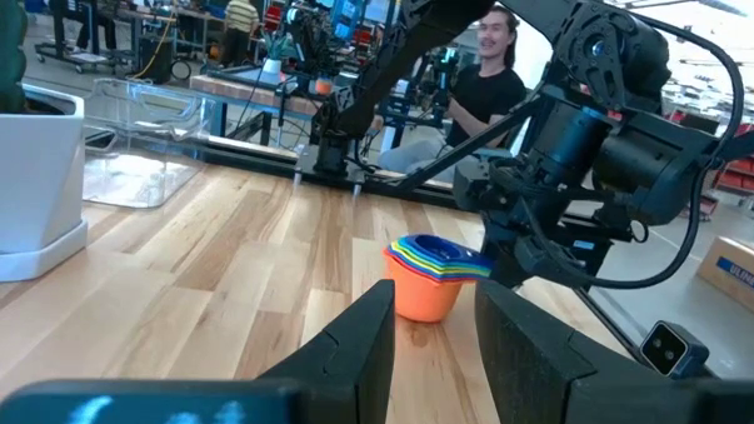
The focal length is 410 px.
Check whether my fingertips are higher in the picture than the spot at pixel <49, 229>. No.
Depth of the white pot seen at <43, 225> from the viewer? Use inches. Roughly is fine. 13 inches.
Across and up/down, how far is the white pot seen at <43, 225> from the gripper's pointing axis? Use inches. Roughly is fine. Left 12 inches / down 2 inches.
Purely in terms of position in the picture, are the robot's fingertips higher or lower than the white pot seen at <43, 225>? Lower.
